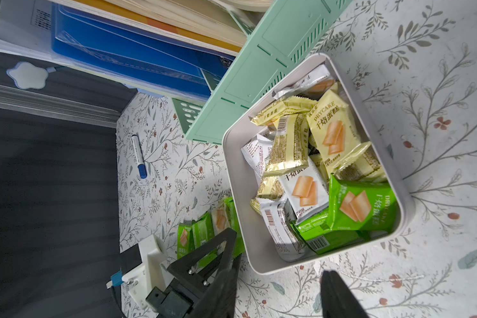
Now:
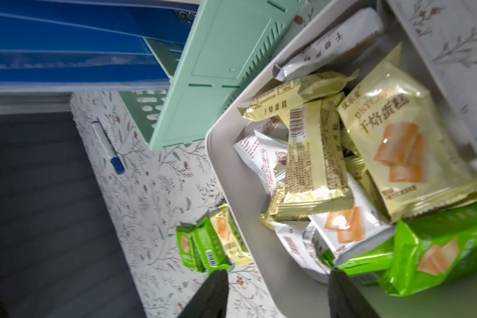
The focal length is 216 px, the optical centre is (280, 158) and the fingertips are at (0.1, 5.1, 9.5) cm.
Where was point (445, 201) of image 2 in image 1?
[360, 170]
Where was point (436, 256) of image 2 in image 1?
[353, 204]
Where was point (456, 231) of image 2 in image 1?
[365, 187]
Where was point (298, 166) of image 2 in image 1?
[278, 148]
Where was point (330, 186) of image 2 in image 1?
[295, 158]
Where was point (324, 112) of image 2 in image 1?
[299, 119]
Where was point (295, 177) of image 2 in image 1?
[276, 154]
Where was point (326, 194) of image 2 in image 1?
[293, 163]
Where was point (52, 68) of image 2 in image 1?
[144, 71]
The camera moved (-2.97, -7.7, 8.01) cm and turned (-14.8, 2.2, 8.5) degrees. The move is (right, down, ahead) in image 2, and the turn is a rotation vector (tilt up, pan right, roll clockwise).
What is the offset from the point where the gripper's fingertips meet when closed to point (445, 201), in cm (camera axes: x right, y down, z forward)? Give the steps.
Match in image 1: (360, 170)
Lens distortion: small
With the camera's turn undone = (360, 170) rotated by (14.8, -2.2, -8.5) degrees = (349, 102)
Parallax in y = 102 - 201 = -99 px
Pixels from centre = 102 - 158 = -56 px
Depth = (focal length * move down - pixels from centre * move ahead) / parallax = (216 * (-7.7) - (-56) * 8.01) / (-99) = (-1663.2 - (-448.56)) / (-99) = -1214.64 / (-99) = 12.3 cm
Right of the camera ≈ 9.5 cm
Down from the camera ≈ 2.3 cm
From the fingertips = (right, down, depth) - fingertips = (9.5, 2.3, 12.3) - (0.1, 5.1, 9.5) = (9.4, -2.8, 2.8) cm
Would closing now pinch that exact spot? no
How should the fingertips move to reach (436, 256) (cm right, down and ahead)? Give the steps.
Match in image 1: (353, 204)
Lens distortion: small
With the camera's turn undone = (353, 204) rotated by (14.8, -2.2, -8.5) degrees = (345, 137)
Parallax in y = 137 - 256 = -119 px
Pixels from centre = 137 - 158 = -21 px
Depth = (focal length * move down - pixels from centre * move ahead) / parallax = (216 * (-7.7) - (-21) * 8.01) / (-119) = (-1663.2 - (-168.21)) / (-119) = -1494.99 / (-119) = 12.6 cm
Right of the camera ≈ 9.2 cm
Down from the camera ≈ 5.3 cm
From the fingertips = (right, down, depth) - fingertips = (9.2, 5.3, 12.6) - (0.1, 5.1, 9.5) = (9.1, 0.2, 3.1) cm
Would closing now pinch that exact spot? no
